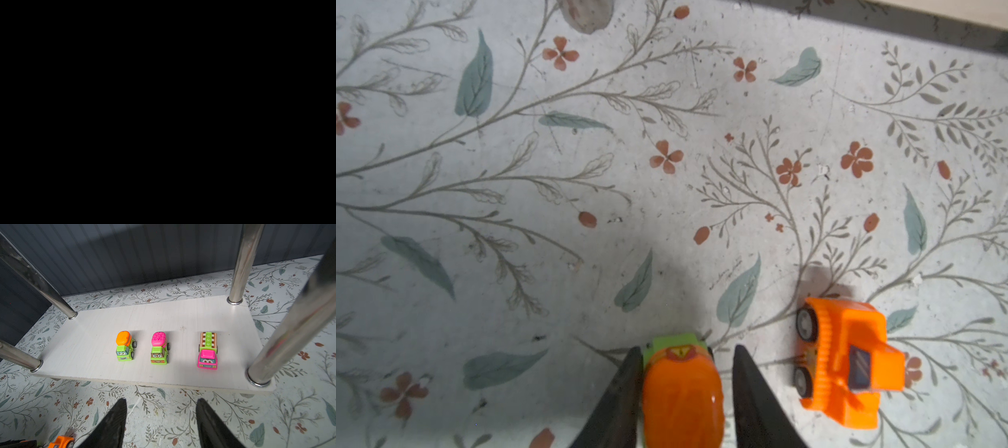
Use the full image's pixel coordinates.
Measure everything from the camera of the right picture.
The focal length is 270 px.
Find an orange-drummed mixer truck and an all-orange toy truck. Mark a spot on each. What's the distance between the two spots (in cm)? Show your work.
Orange-drummed mixer truck: at (683, 400), depth ≈ 8.0 cm
All-orange toy truck: at (847, 367), depth ≈ 10.1 cm
Gap in the image plane ≈ 6.2 cm
Depth gap = 10.1 − 8.0 = 2.1 cm
Straight-line distance = √(gap in the image plane² + depth gap²) = √(6.2² + 2.1²) = 6.5 cm
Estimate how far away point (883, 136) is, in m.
0.134
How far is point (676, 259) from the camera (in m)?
0.118
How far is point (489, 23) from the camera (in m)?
0.115
